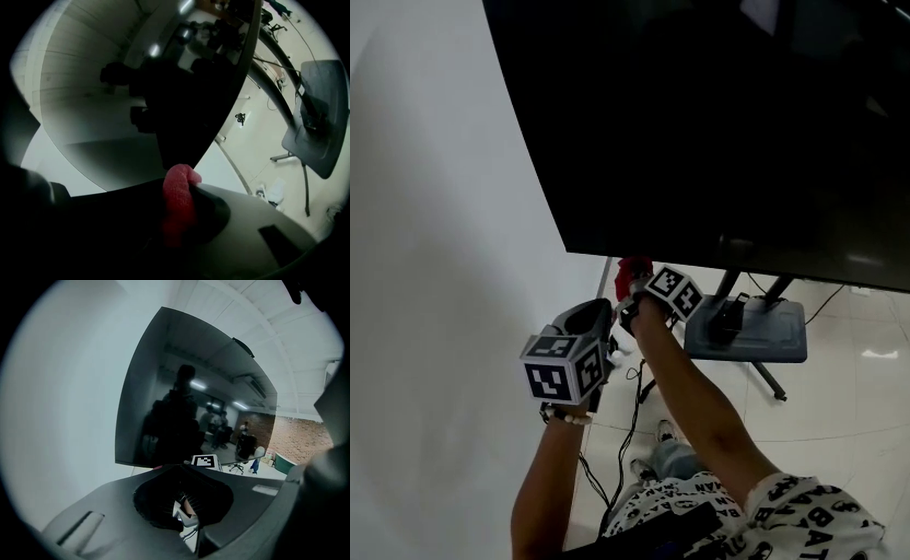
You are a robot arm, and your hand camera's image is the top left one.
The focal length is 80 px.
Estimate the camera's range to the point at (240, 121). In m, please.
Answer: 1.149 m
